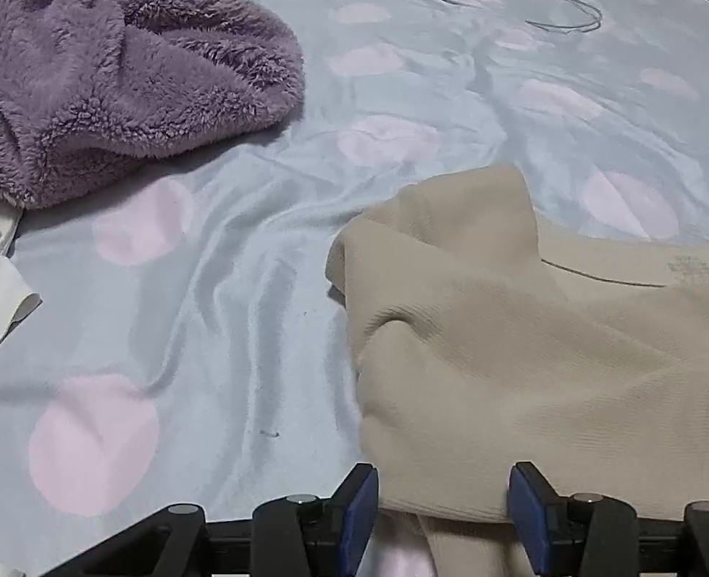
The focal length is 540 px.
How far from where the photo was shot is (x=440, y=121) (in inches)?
15.36

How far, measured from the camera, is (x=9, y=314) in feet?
0.870

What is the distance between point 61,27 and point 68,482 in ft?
0.958

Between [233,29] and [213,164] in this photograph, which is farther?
[233,29]

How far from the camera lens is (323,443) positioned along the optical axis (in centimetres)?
22.0

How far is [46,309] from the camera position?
275mm

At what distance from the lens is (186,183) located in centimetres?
33.5

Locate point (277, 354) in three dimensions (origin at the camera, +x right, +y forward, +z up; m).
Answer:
(-0.036, 0.250, -0.030)

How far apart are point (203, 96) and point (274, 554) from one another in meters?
0.318

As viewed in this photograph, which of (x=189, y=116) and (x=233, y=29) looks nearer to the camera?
(x=189, y=116)

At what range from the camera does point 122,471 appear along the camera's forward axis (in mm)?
213

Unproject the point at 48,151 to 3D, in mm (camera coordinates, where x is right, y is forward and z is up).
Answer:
(-192, 288, 88)

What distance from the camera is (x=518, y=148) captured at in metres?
0.368

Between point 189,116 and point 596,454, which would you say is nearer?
point 596,454

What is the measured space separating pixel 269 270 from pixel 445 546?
0.169 m

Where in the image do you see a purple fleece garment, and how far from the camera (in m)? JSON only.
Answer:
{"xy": [75, 58], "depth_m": 0.293}

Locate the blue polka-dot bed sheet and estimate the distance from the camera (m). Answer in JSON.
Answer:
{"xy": [226, 268], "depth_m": 0.284}

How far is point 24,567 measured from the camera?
0.181 metres

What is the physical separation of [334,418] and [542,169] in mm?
231

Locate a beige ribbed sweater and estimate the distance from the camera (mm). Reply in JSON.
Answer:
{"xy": [589, 341], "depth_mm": 205}
